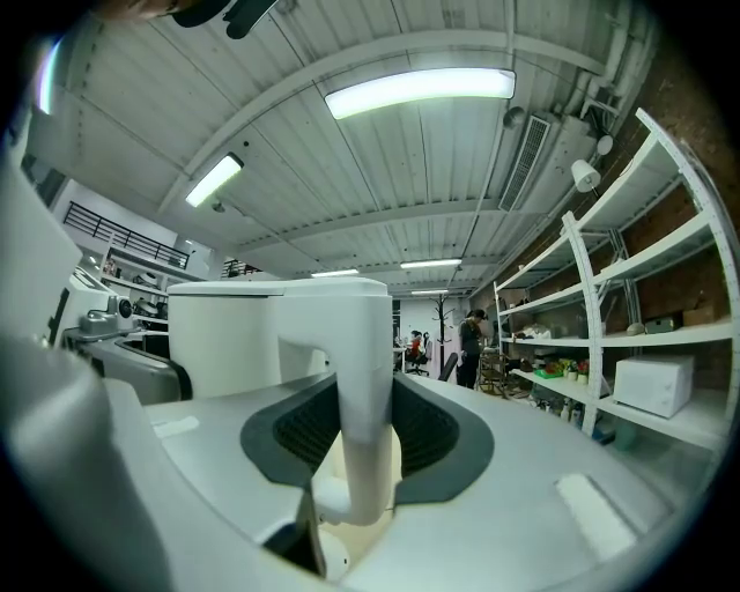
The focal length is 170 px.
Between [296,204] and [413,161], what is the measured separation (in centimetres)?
176.1

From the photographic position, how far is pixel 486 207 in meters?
2.035

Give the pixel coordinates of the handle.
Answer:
[363,393]

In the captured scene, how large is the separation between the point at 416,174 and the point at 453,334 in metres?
2.192

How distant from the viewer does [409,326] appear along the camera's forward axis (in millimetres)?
4898

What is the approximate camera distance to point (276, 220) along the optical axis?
273.7cm

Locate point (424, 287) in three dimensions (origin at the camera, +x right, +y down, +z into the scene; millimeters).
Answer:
(1589, -122, 4927)

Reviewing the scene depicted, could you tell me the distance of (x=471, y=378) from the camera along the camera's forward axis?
2.327 meters

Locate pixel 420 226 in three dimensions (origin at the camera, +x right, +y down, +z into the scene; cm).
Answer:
(87.4, -113.8, 287.4)

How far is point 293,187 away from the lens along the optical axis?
2.064 m

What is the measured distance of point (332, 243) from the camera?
358.2 cm

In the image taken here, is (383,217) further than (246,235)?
No

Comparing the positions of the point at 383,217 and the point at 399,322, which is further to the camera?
the point at 399,322

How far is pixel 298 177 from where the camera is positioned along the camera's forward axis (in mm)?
1897

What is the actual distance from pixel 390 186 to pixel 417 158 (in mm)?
527

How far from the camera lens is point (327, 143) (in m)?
1.475

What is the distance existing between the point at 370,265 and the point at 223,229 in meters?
3.565

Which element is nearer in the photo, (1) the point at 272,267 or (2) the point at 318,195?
(2) the point at 318,195
